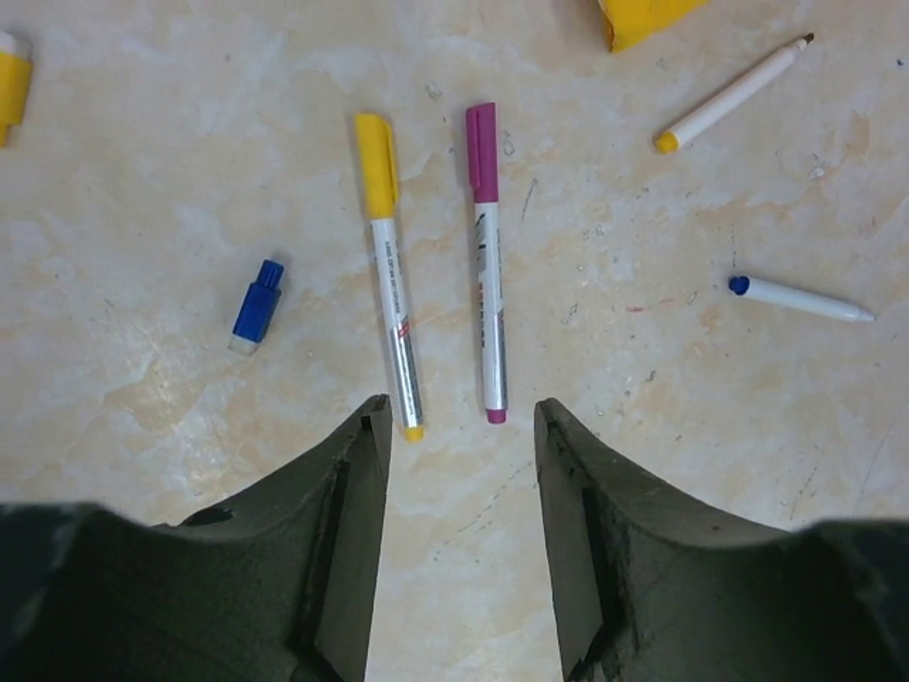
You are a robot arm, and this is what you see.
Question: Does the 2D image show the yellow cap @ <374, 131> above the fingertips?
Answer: Yes.

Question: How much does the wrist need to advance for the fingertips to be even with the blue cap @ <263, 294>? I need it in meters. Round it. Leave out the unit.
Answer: 0.08

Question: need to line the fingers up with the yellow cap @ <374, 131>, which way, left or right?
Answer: left

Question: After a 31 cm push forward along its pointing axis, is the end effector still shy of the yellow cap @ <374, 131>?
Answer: No.

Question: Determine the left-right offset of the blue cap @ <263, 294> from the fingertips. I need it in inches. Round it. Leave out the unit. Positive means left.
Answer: +3

